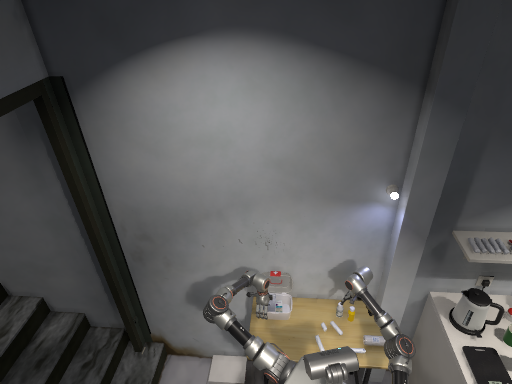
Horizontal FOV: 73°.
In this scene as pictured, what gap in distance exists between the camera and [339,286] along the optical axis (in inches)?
86.69

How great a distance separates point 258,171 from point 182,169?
40.5 cm

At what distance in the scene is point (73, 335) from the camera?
2.492m

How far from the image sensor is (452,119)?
4.697 ft

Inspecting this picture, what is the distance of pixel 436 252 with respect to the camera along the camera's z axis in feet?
6.470

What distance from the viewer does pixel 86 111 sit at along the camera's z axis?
66.27 inches

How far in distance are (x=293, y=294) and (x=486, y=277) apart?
1157 millimetres

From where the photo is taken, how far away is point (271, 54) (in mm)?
1456

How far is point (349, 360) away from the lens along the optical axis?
1.224 m

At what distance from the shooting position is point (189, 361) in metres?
2.779

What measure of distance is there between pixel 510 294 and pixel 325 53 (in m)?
1.874

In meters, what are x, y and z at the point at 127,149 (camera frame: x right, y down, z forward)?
(-0.667, -0.221, 1.782)

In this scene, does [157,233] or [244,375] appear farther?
[244,375]

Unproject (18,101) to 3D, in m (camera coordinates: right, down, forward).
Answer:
(-0.985, -0.375, 1.423)

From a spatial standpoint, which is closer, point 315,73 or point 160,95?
point 315,73

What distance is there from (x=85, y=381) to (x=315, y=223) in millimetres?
1918

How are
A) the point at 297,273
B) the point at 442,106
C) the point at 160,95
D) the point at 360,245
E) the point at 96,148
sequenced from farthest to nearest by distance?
the point at 297,273, the point at 360,245, the point at 96,148, the point at 160,95, the point at 442,106

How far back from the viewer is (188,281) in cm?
231.1

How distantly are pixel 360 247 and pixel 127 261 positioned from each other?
1.484 metres

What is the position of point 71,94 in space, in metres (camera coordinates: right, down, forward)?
(-0.883, -0.466, 1.641)

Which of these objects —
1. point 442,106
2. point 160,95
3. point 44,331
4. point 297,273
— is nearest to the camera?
point 442,106

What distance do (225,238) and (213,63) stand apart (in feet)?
3.323
